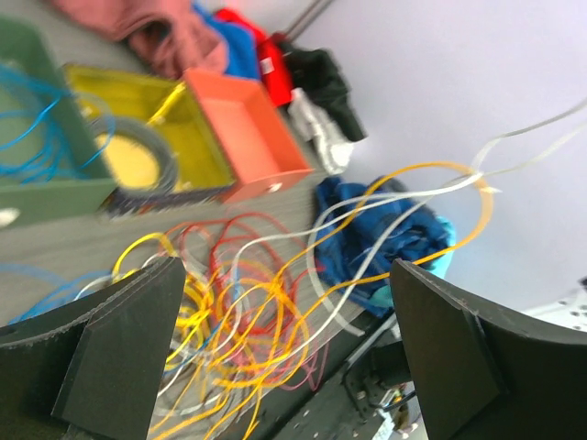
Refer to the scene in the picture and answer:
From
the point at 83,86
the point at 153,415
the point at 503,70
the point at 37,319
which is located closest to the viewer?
the point at 37,319

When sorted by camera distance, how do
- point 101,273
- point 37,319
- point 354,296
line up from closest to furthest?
1. point 37,319
2. point 101,273
3. point 354,296

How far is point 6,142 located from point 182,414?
0.313 m

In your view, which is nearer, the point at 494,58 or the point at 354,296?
the point at 354,296

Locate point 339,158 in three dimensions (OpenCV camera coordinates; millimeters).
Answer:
(104, -146, 825)

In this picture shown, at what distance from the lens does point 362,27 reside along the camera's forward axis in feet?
2.773

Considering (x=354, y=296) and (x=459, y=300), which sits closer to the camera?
(x=459, y=300)

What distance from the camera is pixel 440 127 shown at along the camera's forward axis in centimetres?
78.3

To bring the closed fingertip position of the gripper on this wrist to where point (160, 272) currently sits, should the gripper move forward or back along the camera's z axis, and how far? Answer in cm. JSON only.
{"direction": "back", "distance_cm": 2.6}

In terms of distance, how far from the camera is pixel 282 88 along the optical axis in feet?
2.449

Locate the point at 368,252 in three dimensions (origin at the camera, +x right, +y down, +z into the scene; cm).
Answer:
(13.1, 5.4, 64.0)

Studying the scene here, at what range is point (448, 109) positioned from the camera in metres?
0.770

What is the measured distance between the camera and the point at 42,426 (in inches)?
2.68

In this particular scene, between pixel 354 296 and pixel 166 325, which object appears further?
pixel 354 296

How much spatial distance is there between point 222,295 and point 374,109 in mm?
616

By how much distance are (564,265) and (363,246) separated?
0.407 metres

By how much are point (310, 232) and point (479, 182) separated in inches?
15.37

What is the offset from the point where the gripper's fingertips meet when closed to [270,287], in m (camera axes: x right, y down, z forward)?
(-0.031, 0.075, 0.363)

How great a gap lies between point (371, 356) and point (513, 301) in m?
0.375

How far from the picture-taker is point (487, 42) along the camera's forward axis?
714 mm

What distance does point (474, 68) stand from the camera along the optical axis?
2.401ft

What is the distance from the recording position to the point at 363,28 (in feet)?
2.771

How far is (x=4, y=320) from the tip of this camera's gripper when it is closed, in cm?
26.8

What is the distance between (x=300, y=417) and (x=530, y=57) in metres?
0.749

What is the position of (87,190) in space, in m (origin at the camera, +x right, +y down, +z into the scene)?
(-0.186, -0.029, 0.322)

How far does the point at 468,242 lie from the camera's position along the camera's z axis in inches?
30.89

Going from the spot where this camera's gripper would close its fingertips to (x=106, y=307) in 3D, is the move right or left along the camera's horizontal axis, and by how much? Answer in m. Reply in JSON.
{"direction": "left", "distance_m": 0.044}
